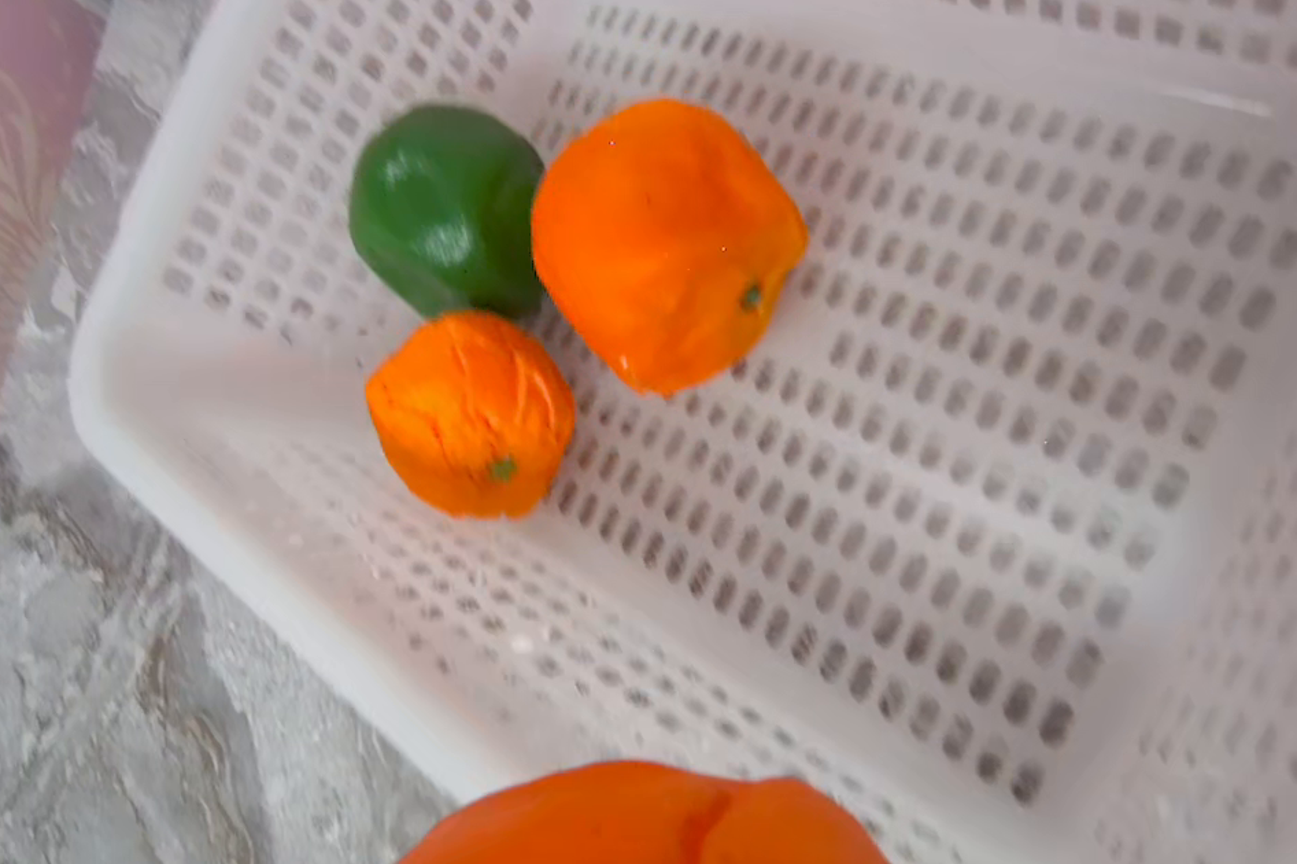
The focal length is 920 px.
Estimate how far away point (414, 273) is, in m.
0.30
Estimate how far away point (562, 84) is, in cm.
36.2
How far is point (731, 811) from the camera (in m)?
0.09
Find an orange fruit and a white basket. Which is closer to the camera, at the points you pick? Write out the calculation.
Orange fruit: pixel (468, 394), depth ≈ 28.2 cm
White basket: pixel (1271, 28), depth ≈ 22.8 cm
Depths: 22.8 < 28.2
Answer: white basket
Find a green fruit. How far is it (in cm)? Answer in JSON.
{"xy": [449, 172], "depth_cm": 29.1}
